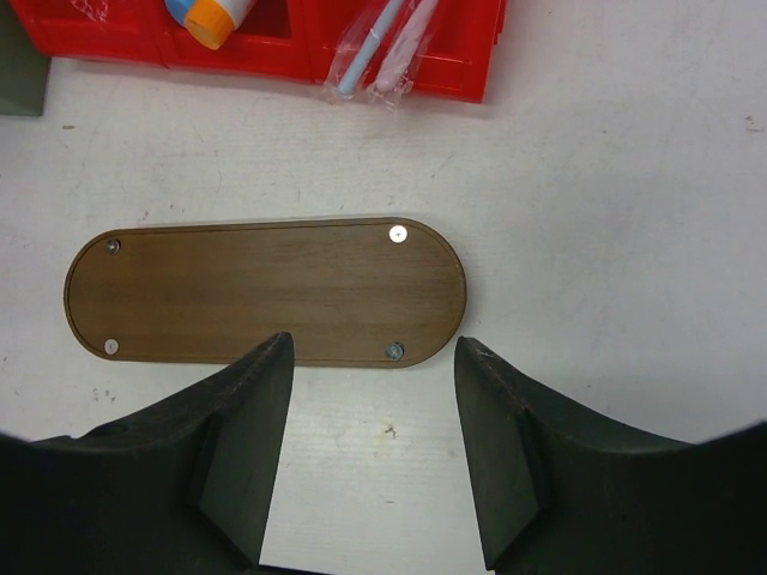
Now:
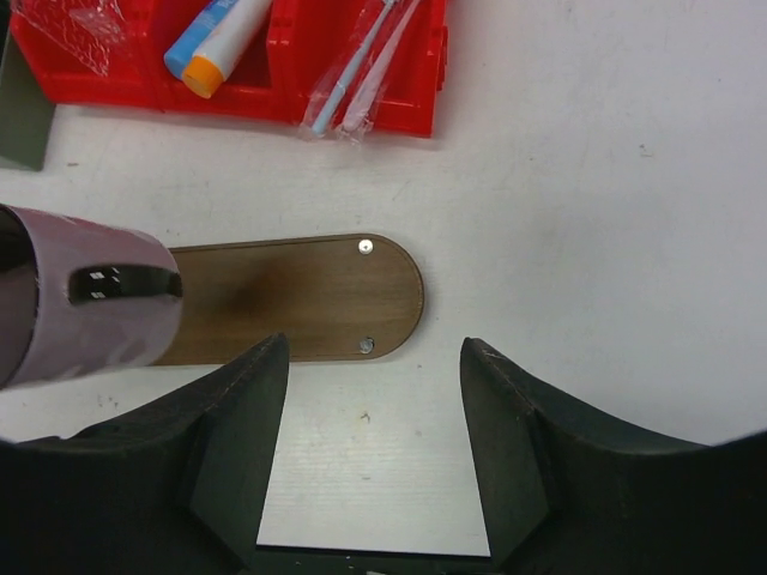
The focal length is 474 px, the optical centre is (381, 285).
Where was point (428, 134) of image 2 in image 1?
[479, 98]
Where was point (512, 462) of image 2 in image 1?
on the gripper
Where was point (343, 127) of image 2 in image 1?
[376, 87]
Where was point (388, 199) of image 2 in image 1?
[427, 176]
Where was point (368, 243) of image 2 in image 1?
[401, 230]
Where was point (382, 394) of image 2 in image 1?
[411, 407]
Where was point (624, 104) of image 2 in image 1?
[730, 64]
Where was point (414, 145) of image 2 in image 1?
[460, 111]
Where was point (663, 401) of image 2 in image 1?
hidden
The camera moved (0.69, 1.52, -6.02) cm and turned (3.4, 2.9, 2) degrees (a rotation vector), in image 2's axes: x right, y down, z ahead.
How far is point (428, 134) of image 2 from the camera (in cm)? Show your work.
Match in image 1: (479, 98)
Lens distortion: small
Without the rotation = (479, 98) rotated by (-3.4, -2.9, -2) degrees = (447, 128)
Shift in x = 447 - 428 = 19 px
Pixels from centre = 447 - 381 = 66 px
Depth = (focal length × move right - pixels from centre × move ahead) / shift = (474 × 0.69 - 66 × (-6.02)) / 19 = (327.06 - (-397.32)) / 19 = 724.38 / 19 = 38.1 cm
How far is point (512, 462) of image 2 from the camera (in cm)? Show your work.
Match in image 1: it moves with the camera, so can't triangulate
Depth ≈ 9.3 cm
